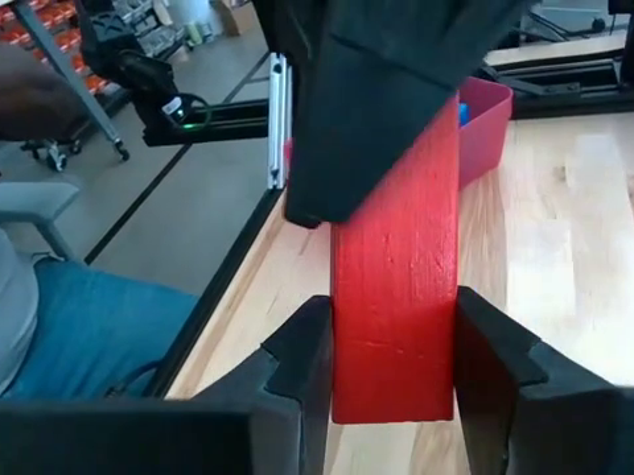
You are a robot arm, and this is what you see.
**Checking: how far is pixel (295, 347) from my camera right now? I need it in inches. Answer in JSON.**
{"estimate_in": 2.9}

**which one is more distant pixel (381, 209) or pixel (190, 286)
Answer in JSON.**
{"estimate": "pixel (190, 286)"}

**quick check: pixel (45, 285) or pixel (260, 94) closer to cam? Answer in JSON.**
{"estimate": "pixel (45, 285)"}

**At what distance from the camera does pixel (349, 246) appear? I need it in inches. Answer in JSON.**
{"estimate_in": 3.8}

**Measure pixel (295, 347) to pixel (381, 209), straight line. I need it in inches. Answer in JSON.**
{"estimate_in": 1.5}

